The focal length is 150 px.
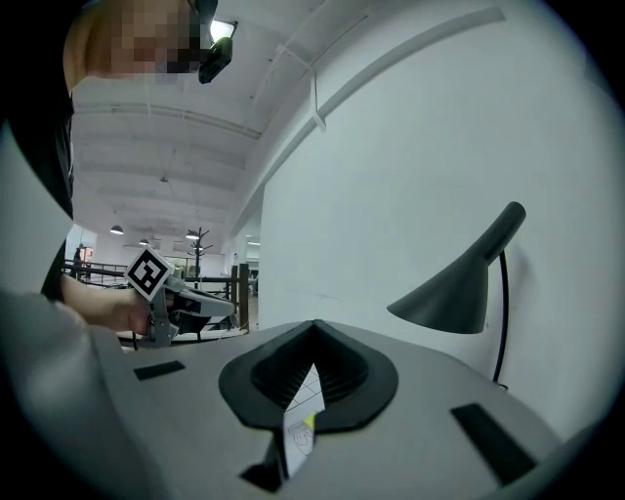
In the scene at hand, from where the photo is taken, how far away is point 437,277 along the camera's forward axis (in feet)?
0.615

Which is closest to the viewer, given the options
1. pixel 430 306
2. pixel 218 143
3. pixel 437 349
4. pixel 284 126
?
pixel 430 306

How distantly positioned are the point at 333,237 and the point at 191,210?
18.917 feet

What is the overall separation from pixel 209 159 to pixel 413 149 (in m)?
3.832

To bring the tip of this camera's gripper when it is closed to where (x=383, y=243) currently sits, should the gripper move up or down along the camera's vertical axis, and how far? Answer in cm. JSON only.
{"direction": "up", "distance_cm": 6.9}

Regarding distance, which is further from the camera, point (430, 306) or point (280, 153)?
point (280, 153)

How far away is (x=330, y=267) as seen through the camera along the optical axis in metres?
0.638

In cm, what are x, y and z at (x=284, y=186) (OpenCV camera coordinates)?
(-24.2, -50.5, 112.6)

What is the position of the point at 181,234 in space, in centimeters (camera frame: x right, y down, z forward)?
(-531.9, -54.1, 467.3)

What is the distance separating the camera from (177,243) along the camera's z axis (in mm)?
4543

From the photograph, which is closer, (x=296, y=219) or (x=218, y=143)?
(x=296, y=219)

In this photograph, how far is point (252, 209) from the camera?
2305 millimetres

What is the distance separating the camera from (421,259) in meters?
0.354

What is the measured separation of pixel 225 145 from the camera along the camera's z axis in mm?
2349

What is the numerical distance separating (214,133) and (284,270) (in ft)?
9.782

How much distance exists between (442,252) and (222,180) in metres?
4.599

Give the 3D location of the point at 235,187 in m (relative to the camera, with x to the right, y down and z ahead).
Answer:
(-2.200, -1.691, 3.661)

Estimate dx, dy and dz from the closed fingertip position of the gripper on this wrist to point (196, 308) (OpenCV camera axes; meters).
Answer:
(-0.184, 0.044, 0.085)

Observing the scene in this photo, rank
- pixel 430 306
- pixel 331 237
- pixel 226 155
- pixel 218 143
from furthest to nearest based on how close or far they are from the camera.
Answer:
pixel 226 155 > pixel 218 143 > pixel 331 237 > pixel 430 306

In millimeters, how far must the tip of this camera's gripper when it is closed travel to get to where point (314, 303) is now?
631

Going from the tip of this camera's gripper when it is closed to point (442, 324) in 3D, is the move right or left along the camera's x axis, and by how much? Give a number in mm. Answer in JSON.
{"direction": "right", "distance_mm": 161}

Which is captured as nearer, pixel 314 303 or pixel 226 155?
pixel 314 303

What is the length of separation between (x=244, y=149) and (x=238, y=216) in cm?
142.8

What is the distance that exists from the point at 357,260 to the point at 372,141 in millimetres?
485

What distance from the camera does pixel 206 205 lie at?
437.1cm

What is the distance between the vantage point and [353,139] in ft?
1.896

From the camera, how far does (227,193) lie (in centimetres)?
400.6
